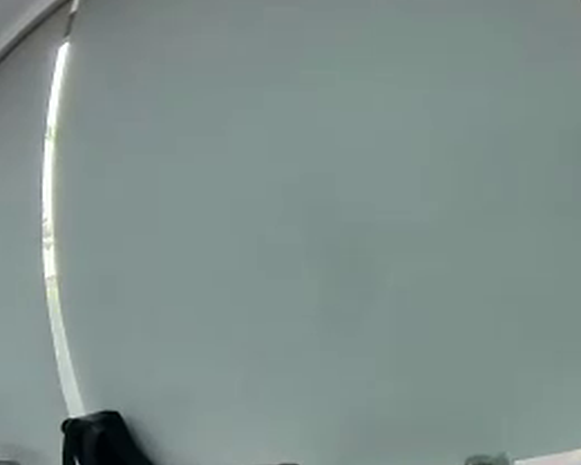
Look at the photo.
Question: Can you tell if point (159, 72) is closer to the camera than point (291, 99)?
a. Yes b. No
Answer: b

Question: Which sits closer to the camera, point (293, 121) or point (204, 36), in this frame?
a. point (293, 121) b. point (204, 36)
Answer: a

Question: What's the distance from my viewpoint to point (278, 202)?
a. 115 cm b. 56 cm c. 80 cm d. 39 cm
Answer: c

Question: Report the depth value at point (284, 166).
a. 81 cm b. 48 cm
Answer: a

